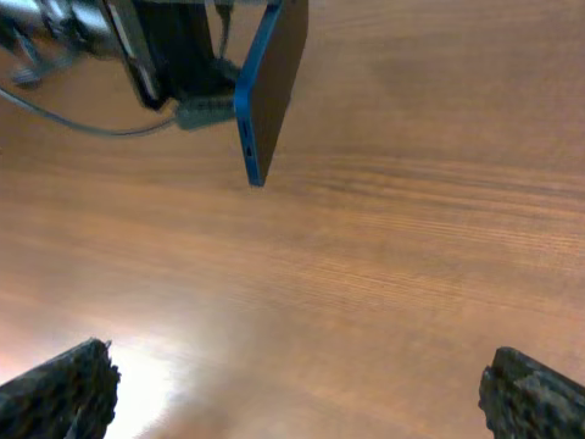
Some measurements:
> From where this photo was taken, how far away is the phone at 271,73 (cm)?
22.6
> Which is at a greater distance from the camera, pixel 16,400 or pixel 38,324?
pixel 38,324
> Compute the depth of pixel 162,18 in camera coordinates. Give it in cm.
24.5
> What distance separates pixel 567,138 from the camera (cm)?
29.6
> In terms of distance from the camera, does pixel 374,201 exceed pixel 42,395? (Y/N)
Y
